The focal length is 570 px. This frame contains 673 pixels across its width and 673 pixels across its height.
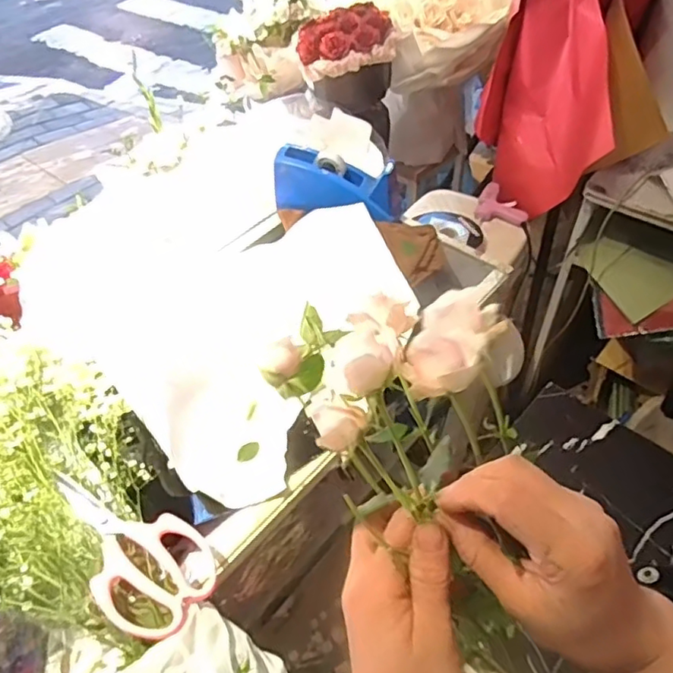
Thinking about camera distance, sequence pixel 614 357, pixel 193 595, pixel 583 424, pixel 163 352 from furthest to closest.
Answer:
pixel 614 357 → pixel 583 424 → pixel 163 352 → pixel 193 595

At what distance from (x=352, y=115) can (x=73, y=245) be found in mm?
731

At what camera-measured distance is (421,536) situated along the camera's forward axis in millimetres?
284

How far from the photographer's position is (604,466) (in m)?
0.871

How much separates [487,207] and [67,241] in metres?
0.962

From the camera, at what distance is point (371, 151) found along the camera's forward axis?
1.430 m

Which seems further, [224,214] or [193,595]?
[224,214]

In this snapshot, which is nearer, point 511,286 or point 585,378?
point 511,286

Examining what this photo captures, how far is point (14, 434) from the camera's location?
0.651 meters

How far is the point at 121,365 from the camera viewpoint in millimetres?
755

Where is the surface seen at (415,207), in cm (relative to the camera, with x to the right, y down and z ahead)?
(18.3, -29.6, 132.2)

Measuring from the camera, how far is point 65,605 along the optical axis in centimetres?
55.3

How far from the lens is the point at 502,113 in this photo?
1291 mm

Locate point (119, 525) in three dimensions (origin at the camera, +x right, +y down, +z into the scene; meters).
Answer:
(-0.221, 0.192, 0.585)

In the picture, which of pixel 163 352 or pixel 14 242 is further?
pixel 14 242

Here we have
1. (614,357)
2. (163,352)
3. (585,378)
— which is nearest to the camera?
(163,352)

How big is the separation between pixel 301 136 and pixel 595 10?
0.704 meters

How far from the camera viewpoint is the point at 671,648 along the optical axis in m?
0.272

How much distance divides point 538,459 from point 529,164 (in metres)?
0.696

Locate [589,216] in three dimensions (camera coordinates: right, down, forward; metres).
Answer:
(0.505, -0.239, 1.145)

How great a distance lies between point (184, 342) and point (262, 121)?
968mm

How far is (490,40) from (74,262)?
1.128m

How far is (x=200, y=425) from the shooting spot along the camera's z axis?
70.1cm
